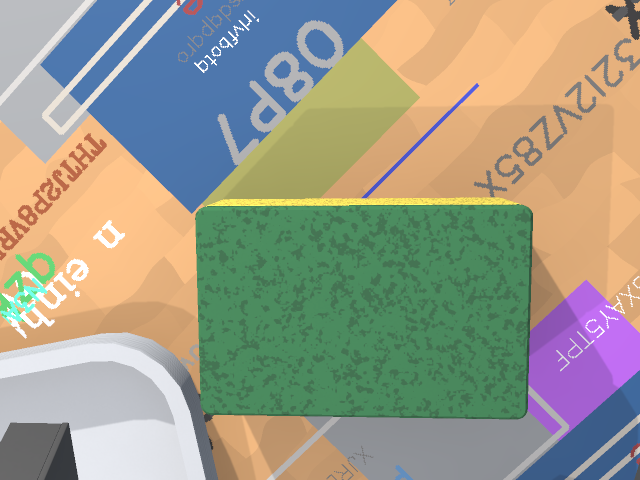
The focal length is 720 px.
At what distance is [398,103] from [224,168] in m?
0.07

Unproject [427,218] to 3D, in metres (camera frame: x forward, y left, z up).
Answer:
(0.226, -0.033, 0.007)

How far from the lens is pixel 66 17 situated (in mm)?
262

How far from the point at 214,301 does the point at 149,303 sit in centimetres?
5.3

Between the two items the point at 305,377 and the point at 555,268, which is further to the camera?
the point at 555,268

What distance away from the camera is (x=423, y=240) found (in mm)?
226

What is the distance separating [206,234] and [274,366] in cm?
4.8

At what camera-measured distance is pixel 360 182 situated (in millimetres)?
265

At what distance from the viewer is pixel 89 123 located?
0.27 meters

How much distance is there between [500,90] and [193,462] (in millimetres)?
174

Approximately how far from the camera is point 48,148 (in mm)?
268

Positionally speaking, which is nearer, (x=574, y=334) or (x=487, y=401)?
(x=487, y=401)

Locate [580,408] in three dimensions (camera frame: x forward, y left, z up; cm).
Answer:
(27.1, -9.7, -6.3)

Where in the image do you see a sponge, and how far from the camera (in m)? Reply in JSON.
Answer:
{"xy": [365, 307], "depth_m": 0.230}

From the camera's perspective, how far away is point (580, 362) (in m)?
0.27

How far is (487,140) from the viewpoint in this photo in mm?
261

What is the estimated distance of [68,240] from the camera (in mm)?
272
